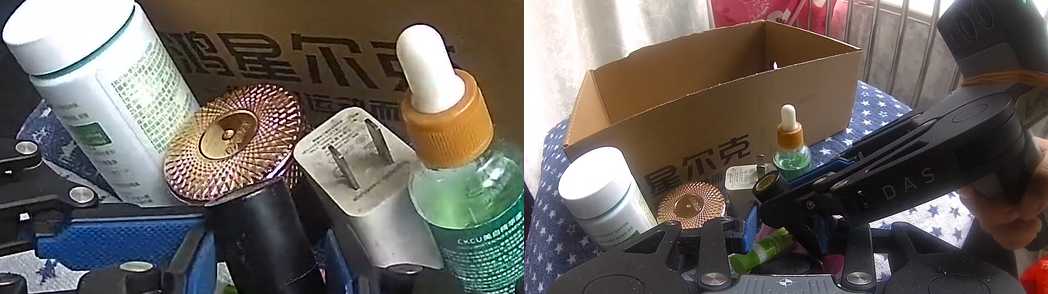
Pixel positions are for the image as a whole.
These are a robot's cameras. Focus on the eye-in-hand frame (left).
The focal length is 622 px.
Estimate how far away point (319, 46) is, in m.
0.221
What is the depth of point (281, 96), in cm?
22.4
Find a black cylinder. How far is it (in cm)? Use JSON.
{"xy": [273, 240], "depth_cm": 13.1}
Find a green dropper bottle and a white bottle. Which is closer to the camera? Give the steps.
Green dropper bottle: at (476, 174), depth ≈ 14.4 cm
White bottle: at (103, 74), depth ≈ 21.4 cm
Comparison: 14.4 < 21.4
Closer: green dropper bottle
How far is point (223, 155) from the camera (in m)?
0.214
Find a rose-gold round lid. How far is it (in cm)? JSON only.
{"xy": [236, 136], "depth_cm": 21.8}
